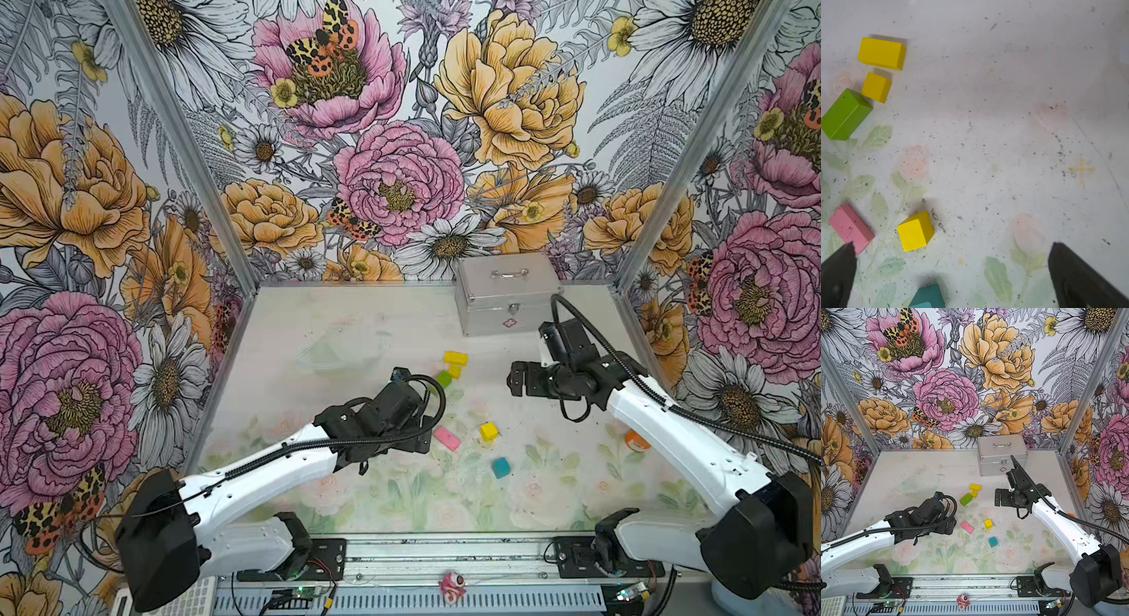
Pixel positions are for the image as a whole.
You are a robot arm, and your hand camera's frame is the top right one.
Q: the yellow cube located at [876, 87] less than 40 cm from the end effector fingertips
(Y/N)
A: Y
